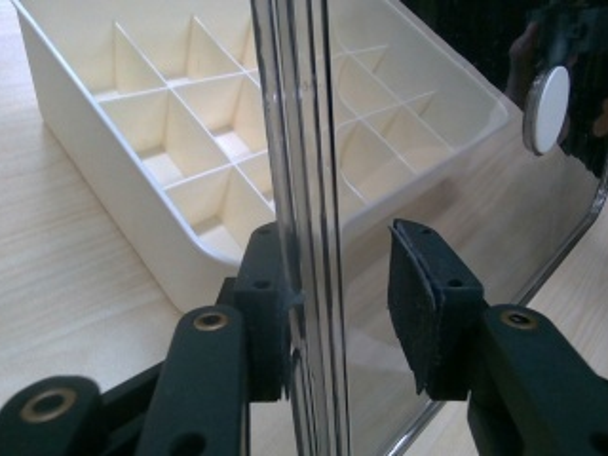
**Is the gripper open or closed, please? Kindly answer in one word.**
Open

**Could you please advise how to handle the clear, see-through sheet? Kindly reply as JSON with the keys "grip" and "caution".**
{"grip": "Hold it gently but securely near an edge", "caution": "Move slowly and avoid knocking or scratching it"}

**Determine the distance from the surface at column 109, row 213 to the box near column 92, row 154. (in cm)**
4.0

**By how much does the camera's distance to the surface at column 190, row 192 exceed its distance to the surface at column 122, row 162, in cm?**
4.0

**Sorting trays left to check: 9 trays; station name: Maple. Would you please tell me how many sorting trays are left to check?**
9 trays

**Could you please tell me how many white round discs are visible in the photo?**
One disc

